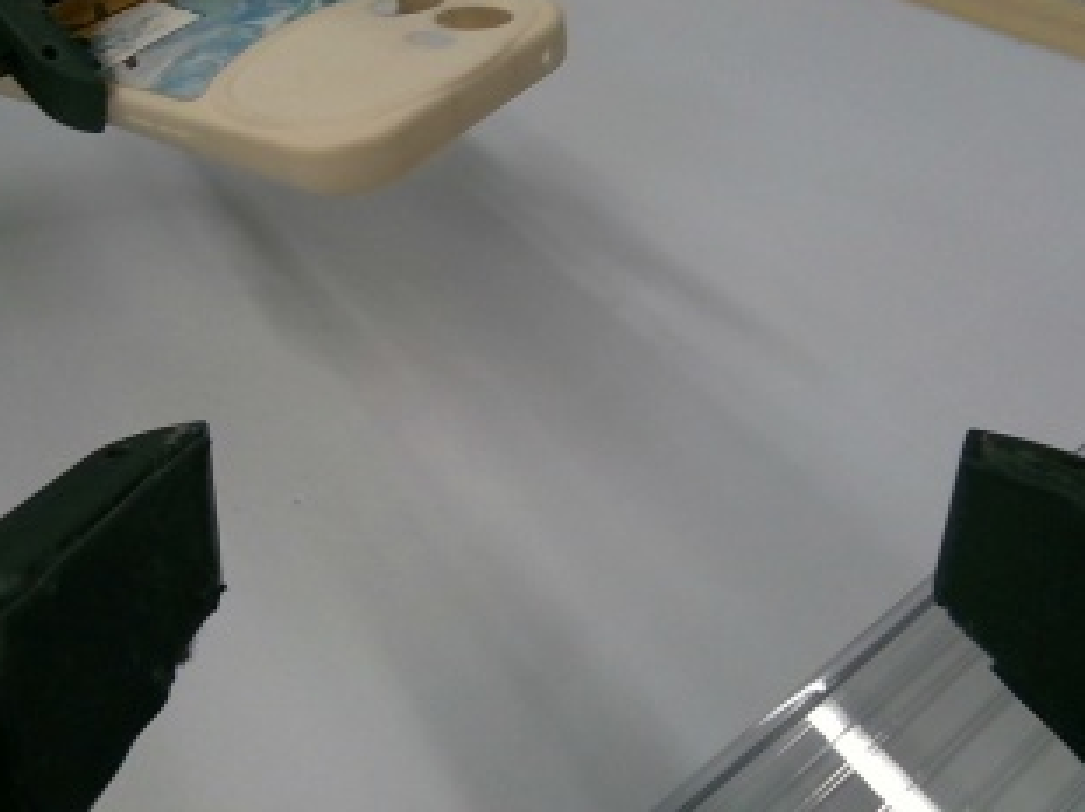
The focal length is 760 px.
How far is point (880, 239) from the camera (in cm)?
27.1
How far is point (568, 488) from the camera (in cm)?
22.2
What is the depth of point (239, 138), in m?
0.150
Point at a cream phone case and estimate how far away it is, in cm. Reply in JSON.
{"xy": [313, 75], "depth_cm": 16.1}
